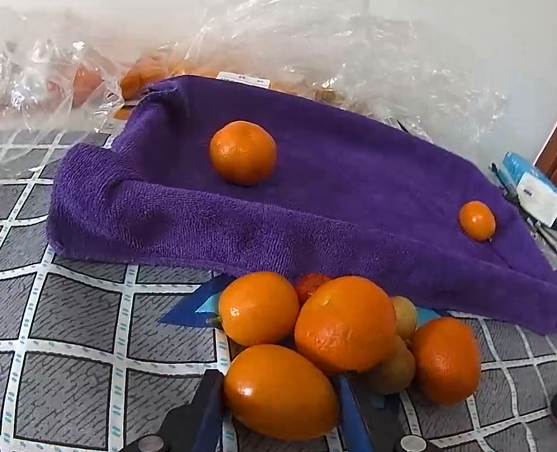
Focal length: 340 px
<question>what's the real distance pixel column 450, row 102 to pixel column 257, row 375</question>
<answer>About 44.5 cm, straight-line.</answer>
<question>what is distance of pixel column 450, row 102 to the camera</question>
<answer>Looks like 40.1 cm.</answer>
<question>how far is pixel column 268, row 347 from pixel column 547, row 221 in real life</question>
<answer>Looks like 53.8 cm.</answer>
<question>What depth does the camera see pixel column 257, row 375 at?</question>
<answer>It's about 9.8 cm away.</answer>
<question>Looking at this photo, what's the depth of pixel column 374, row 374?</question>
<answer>Approximately 12.2 cm.</answer>
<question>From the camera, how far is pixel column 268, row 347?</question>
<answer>10.9 cm, roughly.</answer>
